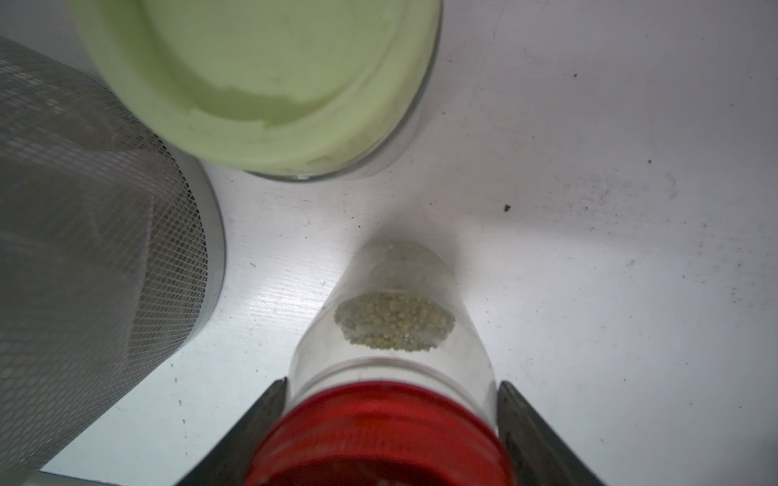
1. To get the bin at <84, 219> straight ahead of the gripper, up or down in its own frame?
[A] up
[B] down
A
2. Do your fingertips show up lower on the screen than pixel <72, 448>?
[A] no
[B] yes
A
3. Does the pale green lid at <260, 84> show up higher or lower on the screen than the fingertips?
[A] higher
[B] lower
A
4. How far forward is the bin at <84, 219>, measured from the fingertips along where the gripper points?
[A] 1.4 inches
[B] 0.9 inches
A
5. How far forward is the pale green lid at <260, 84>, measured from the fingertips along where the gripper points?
0.4 inches.
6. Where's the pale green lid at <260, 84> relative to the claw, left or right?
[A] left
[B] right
A
